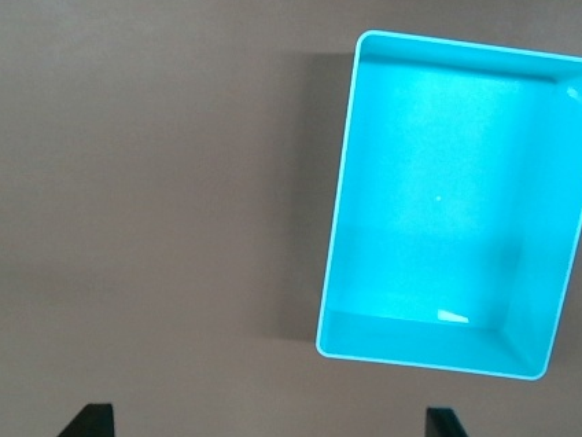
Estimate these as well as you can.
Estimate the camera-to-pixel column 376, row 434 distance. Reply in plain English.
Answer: From the lens, pixel column 376, row 434 is about 67.2 centimeters away.
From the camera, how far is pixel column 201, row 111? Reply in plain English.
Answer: In this image, the depth of pixel column 201, row 111 is roughly 59.6 centimeters.
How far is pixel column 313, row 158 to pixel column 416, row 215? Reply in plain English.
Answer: Going straight from pixel column 313, row 158 to pixel column 416, row 215 covers 13.5 centimeters.
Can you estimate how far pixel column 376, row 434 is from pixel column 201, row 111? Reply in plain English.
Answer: The vector from pixel column 201, row 111 to pixel column 376, row 434 has a length of 45.4 centimeters.
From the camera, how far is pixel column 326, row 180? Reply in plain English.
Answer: Along the camera's viewing axis, pixel column 326, row 180 is 60.5 centimeters out.
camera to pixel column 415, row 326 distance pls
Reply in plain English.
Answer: The camera sees pixel column 415, row 326 at a depth of 62.0 centimeters.
